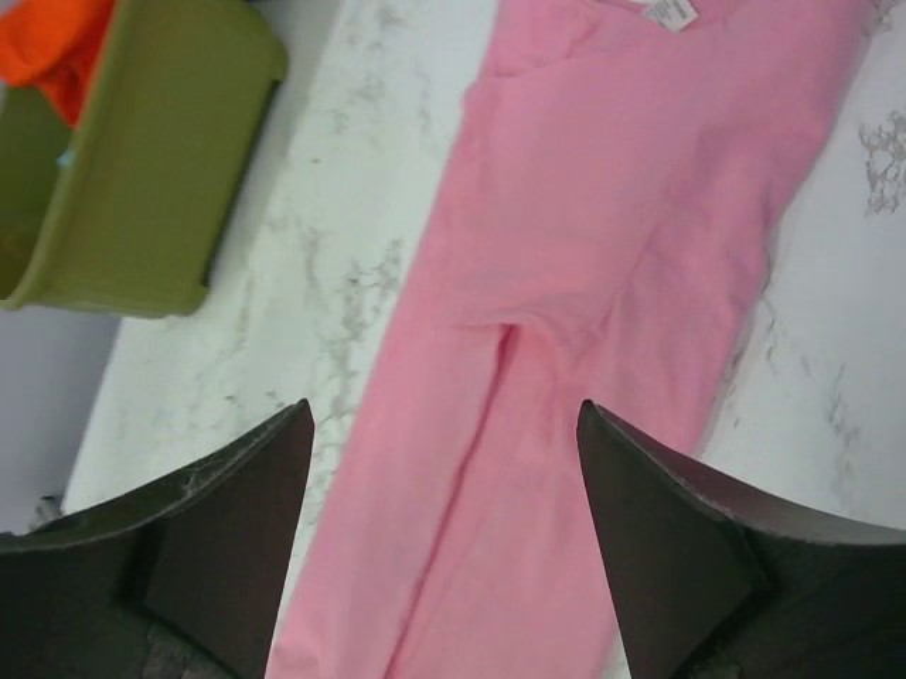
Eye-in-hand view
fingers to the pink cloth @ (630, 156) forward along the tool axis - 0.231 m.
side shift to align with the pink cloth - Right: 0.117 m.
